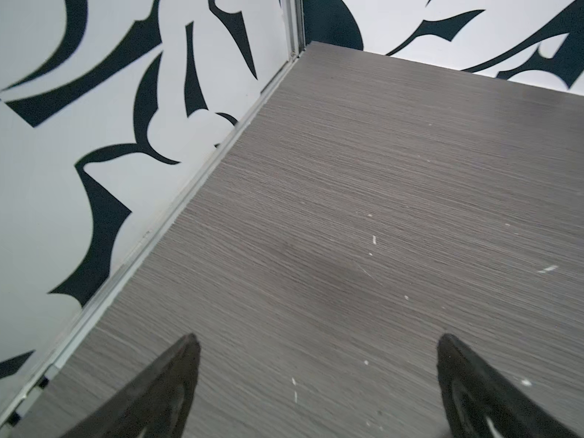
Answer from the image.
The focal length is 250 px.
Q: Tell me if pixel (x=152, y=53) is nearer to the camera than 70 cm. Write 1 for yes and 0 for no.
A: 1
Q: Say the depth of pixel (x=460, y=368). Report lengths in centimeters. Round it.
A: Estimated at 8 cm.
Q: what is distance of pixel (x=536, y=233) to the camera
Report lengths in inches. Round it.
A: Roughly 10 in from the viewpoint.
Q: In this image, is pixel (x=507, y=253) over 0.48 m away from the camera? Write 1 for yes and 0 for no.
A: 0
